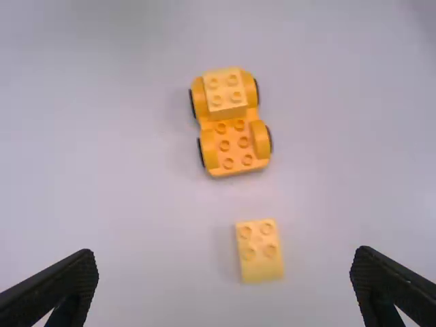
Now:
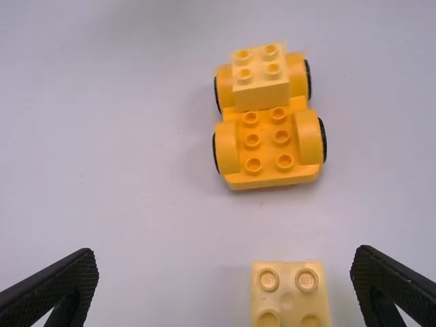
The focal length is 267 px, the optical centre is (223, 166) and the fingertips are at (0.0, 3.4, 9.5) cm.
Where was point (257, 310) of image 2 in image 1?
[241, 249]
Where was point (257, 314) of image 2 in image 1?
[242, 251]
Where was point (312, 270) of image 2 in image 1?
[269, 223]
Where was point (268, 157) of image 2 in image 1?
[236, 156]
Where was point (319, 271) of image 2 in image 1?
[273, 223]
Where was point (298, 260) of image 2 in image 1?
[261, 218]
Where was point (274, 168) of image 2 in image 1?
[241, 163]
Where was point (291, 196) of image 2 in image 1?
[251, 178]
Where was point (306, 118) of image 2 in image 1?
[259, 130]
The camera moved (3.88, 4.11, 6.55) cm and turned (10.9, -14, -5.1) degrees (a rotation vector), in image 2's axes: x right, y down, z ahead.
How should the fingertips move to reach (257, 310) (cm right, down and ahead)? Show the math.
In image 1: (241, 249)
Lens distortion: small
Corrected for the turn = (241, 249) rotated by (-10.9, 14, 5.1) degrees = (303, 319)
Shift in x = 303 − 257 = 46 px
Pixels from centre = 303 − 223 = 80 px
Depth = (focal length × move right − pixels from centre × move ahead) ÷ shift = (267 × 3.88 − 80 × 6.55) ÷ 46 = (1035.96 − 524) ÷ 46 = 511.96 ÷ 46 = 11.1 cm
Right of the camera = (x − centre x) × depth ÷ focal length = (257 − 223) × 11.1 ÷ 267 = 1.4 cm
Down from the camera = (y − centre y) × depth ÷ focal length = (310 − 166) × 11.1 ÷ 267 = 6.0 cm
Offset = (right, down, depth) − fingertips = (1.4, 6.0, 11.1) − (0.0, 3.4, 9.5) = (1.4, 2.6, 1.6) cm
Would the fingertips close on that exact spot? no
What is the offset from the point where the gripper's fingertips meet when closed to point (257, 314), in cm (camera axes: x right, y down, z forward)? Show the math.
In image 1: (242, 251)
Lens distortion: small
Corrected for the turn = (242, 251) rotated by (-10.9, 14, 5.1) degrees = (304, 322)
Shift in x = 304 − 257 = 47 px
Pixels from centre = 304 − 223 = 81 px
Depth = (focal length × move right − pixels from centre × move ahead) ÷ shift = (267 × 3.88 − 81 × 6.55) ÷ 47 = (1035.96 − 530.55) ÷ 47 = 505.41 ÷ 47 = 10.8 cm
Right of the camera = (x − centre x) × depth ÷ focal length = (257 − 223) × 10.8 ÷ 267 = 1.4 cm
Down from the camera = (y − centre y) × depth ÷ focal length = (314 − 166) × 10.8 ÷ 267 = 6.0 cm
Offset = (right, down, depth) − fingertips = (1.4, 6.0, 10.8) − (0.0, 3.4, 9.5) = (1.4, 2.6, 1.3) cm
Would the fingertips close on that exact spot? no
